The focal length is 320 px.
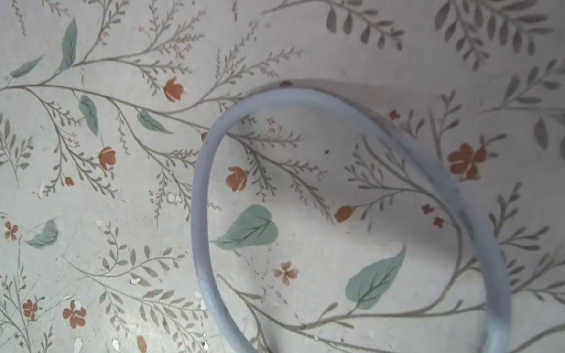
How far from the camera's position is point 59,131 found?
173 mm

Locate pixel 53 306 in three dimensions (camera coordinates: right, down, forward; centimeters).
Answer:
(-14.5, 7.7, 17.3)

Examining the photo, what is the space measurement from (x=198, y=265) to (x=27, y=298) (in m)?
0.139

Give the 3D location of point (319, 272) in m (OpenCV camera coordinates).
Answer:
(0.016, 0.043, 0.159)

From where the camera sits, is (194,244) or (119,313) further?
(119,313)

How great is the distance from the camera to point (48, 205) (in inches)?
6.84

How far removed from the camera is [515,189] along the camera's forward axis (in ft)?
0.498

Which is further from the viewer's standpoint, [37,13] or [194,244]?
[37,13]

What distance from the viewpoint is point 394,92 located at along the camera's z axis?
156 millimetres

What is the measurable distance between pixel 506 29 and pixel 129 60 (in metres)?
0.171

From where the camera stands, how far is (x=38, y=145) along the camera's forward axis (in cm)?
17.4

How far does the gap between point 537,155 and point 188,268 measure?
0.516 ft

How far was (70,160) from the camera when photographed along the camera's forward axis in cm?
17.2

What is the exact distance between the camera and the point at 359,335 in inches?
6.18

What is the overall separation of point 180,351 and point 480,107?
0.177 meters

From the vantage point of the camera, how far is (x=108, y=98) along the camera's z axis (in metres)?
0.169

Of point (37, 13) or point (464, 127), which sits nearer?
point (464, 127)

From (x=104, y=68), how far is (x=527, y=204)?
20.8cm

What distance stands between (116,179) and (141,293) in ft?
0.206

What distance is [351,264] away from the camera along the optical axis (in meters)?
0.157

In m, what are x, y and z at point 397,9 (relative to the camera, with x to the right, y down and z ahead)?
(0.046, -0.066, 0.156)
